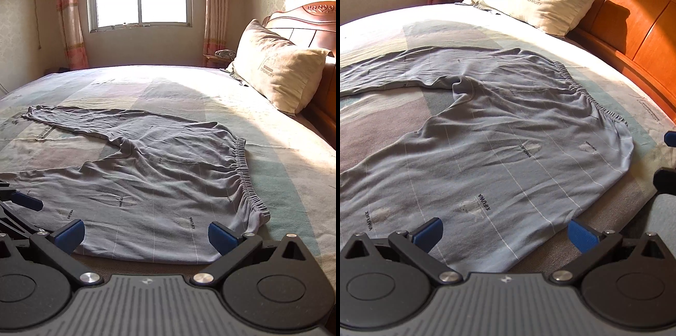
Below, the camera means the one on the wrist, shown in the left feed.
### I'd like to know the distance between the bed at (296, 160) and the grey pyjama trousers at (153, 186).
~0.362 m.

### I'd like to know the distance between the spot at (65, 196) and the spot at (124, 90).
~0.635 m.

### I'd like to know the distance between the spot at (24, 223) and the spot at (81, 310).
~0.152 m.

